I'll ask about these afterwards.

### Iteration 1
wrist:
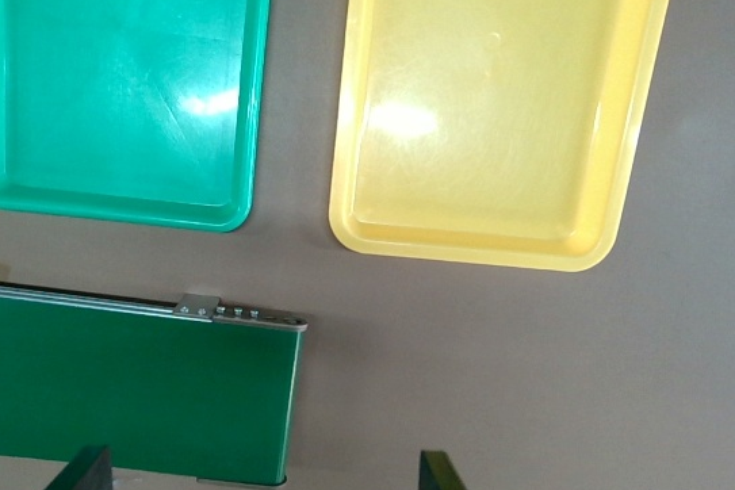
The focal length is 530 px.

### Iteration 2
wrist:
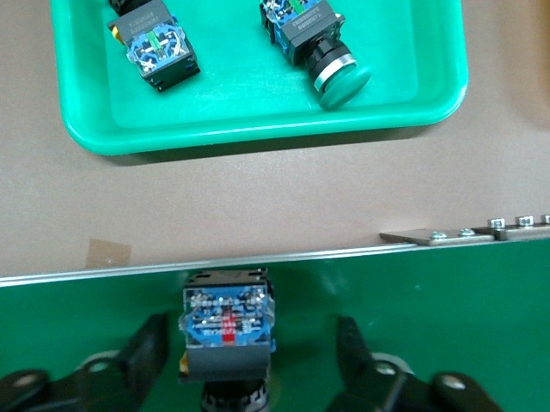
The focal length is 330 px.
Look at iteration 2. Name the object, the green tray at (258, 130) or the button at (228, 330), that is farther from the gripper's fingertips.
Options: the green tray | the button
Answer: the green tray
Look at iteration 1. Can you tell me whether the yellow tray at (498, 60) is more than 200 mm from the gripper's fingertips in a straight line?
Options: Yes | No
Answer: Yes
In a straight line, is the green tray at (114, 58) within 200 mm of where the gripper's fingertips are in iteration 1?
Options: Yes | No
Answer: No
